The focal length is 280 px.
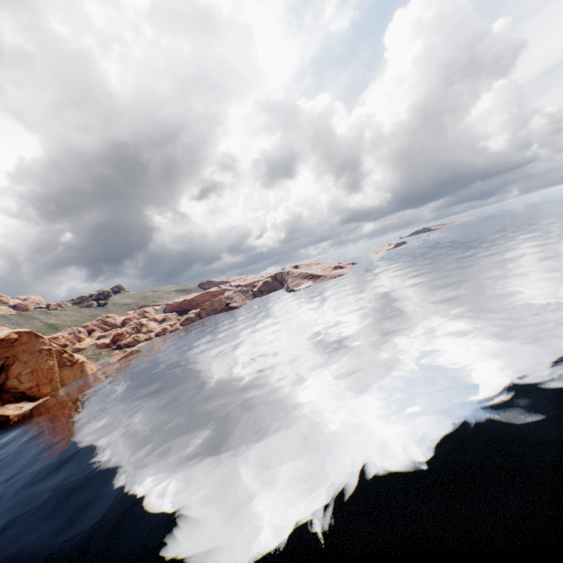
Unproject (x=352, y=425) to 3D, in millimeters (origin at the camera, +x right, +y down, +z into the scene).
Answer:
(6434, 13069, 25578)

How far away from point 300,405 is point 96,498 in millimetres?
21451

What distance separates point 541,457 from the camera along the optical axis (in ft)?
56.5

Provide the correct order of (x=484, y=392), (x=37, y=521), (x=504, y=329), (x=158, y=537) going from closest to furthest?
1. (x=158, y=537)
2. (x=484, y=392)
3. (x=37, y=521)
4. (x=504, y=329)

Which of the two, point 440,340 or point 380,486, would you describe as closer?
point 380,486

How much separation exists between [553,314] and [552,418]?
2081cm

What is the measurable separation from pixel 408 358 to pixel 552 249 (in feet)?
185

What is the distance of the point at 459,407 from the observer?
23562 millimetres

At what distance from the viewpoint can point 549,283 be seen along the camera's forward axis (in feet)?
145

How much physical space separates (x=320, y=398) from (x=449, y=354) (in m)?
15.8

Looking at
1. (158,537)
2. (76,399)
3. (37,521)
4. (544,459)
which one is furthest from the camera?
(76,399)

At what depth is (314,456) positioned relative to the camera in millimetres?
23312

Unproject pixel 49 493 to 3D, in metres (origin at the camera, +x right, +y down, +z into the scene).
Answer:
(-24.70, 22.55, 30.00)

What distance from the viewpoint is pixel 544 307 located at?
36.6 metres

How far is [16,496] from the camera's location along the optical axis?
31391 millimetres

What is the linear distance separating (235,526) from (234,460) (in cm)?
683

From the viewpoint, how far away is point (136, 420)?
138 ft

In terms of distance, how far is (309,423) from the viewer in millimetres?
27906

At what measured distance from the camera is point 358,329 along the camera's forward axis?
50969 millimetres

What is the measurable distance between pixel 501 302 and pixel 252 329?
56.1m

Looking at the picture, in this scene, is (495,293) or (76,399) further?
(76,399)

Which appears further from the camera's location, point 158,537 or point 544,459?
point 158,537

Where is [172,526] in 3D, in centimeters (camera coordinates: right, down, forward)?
(-801, 1806, 2075)
